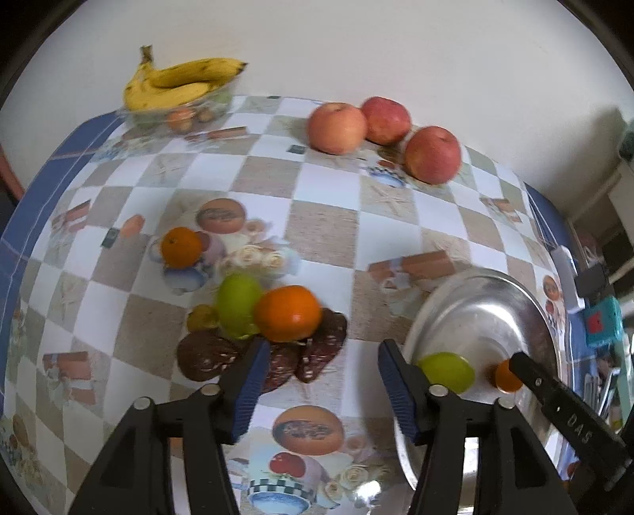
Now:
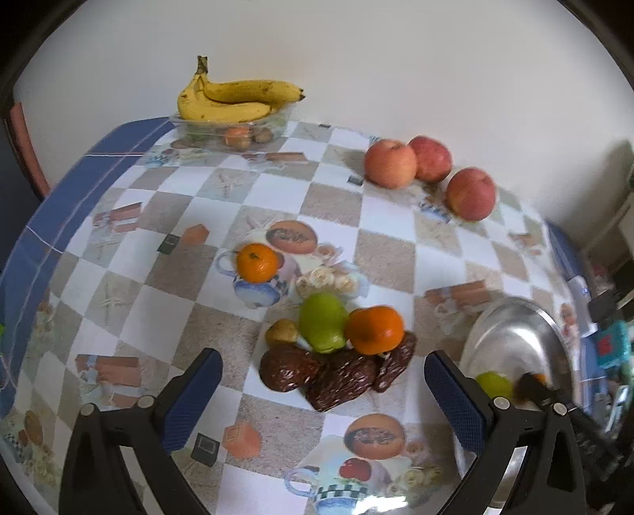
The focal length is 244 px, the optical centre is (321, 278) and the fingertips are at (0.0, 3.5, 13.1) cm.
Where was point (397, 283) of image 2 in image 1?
[334, 257]
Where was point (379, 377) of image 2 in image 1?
[302, 366]
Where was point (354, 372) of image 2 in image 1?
[267, 361]
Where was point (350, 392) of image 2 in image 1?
[267, 383]
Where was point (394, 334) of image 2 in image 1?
[306, 319]
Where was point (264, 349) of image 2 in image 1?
[184, 336]
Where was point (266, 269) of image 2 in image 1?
[186, 253]
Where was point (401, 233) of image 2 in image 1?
[342, 202]
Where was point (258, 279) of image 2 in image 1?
[179, 264]
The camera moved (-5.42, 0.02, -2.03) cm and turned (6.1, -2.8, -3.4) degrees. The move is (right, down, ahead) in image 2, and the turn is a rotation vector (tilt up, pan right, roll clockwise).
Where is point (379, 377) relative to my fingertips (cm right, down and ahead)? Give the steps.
Same point in image 1: (302, 366)
Lens distortion: too large to triangulate
Depth by eye ≈ 17.3 cm
Right of the camera ≈ 4.5 cm
Down from the camera ≈ 7.6 cm
Offset = (right, down, depth) - fingertips = (4.5, 7.6, 17.3) - (0.0, 3.5, 13.1) = (4.5, 4.1, 4.2) cm
Would the fingertips close on that exact spot? no
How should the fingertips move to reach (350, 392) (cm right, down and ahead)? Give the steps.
Same point in image 1: (267, 383)
Lens distortion: too large to triangulate
Depth by eye ≈ 15.9 cm
Right of the camera ≈ 2.1 cm
Down from the camera ≈ 8.1 cm
Offset = (right, down, depth) - fingertips = (2.1, 8.1, 15.9) - (0.0, 3.5, 13.1) = (2.1, 4.6, 2.8) cm
Would the fingertips close on that exact spot? no
